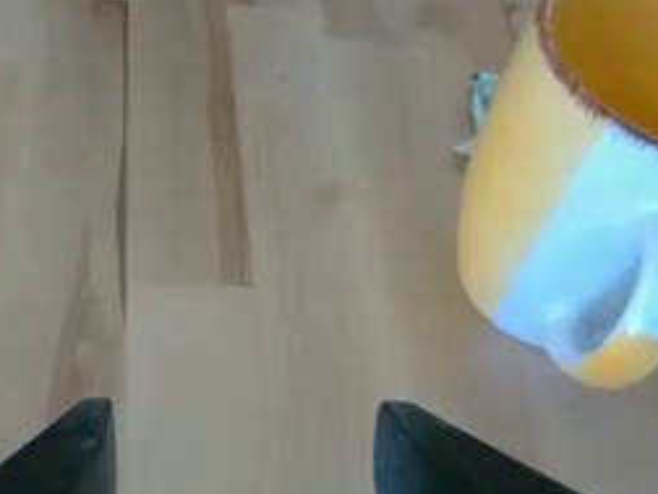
Is the spot at pixel (x=63, y=401) farther from the camera than the spot at pixel (x=379, y=11), or is it the other way around?

In terms of distance to the camera, between the spot at pixel (x=63, y=401) and the spot at pixel (x=379, y=11) the larger belongs to the spot at pixel (x=379, y=11).

Tell me the distance between the spot at pixel (x=304, y=186) and the spot at pixel (x=445, y=490).

A straight line from the spot at pixel (x=304, y=186) to the spot at pixel (x=445, y=490) would be 24.4 centimetres long.

How far is the spot at pixel (x=304, y=186) from where the picture was taken?

The distance between the camera and the spot at pixel (x=304, y=186) comes out to 32.5 centimetres.

What's the difference between how far the spot at pixel (x=97, y=14) is and how far the spot at pixel (x=197, y=278) is from the camera?

The spot at pixel (x=97, y=14) is farther from the camera than the spot at pixel (x=197, y=278) by 7.4 centimetres.

Tell me which of the spot at pixel (x=116, y=181) and the spot at pixel (x=445, y=490) is more distant from the lens.

Comparing how far the spot at pixel (x=116, y=181) and the spot at pixel (x=445, y=490) are from the camera, the farther is the spot at pixel (x=116, y=181).

How much distance lies between the spot at pixel (x=63, y=401) and the spot at pixel (x=116, y=181), point to point?

Taking depth into account, the spot at pixel (x=63, y=401) and the spot at pixel (x=116, y=181) are 9.2 centimetres apart.

